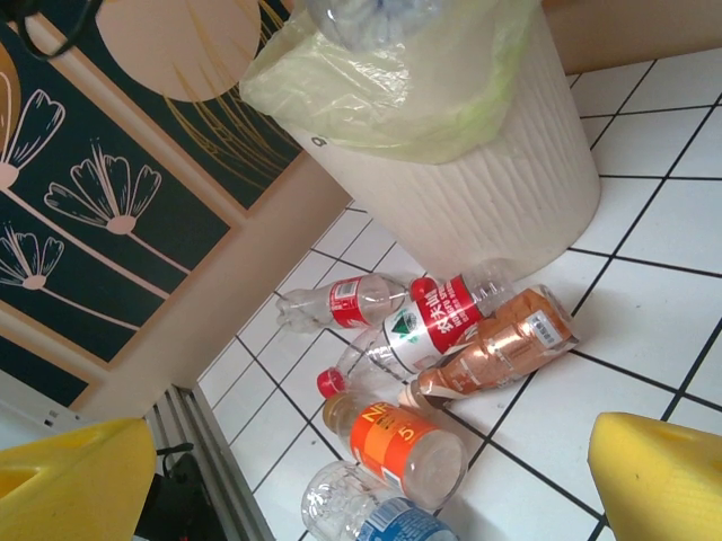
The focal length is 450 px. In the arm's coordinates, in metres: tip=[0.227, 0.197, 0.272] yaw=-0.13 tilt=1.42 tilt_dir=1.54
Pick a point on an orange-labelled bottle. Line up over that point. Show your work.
Orange-labelled bottle: pixel (401, 445)
Spot straight below the gripper: below the picture
Gap right in the picture ≈ -0.105 m
Gap up in the picture ≈ 0.137 m
Picture right, in the arm's axes = (cos(yaw), sin(yaw)) = (cos(-0.13), sin(-0.13)) = (0.992, -0.130)
Picture up, in the arm's axes = (-sin(yaw), cos(yaw)) = (0.130, 0.992)
Move = gap right × picture right + gap up × picture up = -0.105 × (0.992, -0.130) + 0.137 × (0.130, 0.992) = (-0.086, 0.150) m
New position = tip + move = (0.227, 0.197) + (-0.086, 0.150) = (0.141, 0.347) m
Distance to move = √((-0.086)² + 0.150²) = 0.173 m
Lined up to begin with (within 0.02 m)? 0.173 ≥ 0.02, so no
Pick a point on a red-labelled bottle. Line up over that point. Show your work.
Red-labelled bottle: pixel (350, 302)
Spot straight below the gripper: below the picture
Gap right in the picture ≈ -0.155 m
Gap up in the picture ≈ 0.338 m
Picture right, in the arm's axes = (cos(yaw), sin(yaw)) = (cos(-0.13), sin(-0.13)) = (0.992, -0.130)
Picture up, in the arm's axes = (-sin(yaw), cos(yaw)) = (0.130, 0.992)
Move = gap right × picture right + gap up × picture up = -0.155 × (0.992, -0.130) + 0.338 × (0.130, 0.992) = (-0.110, 0.355) m
New position = tip + move = (0.227, 0.197) + (-0.110, 0.355) = (0.117, 0.552) m
Distance to move = √((-0.110)² + 0.355²) = 0.372 m
Lined up to begin with (within 0.02 m)? 0.372 ≥ 0.02, so no
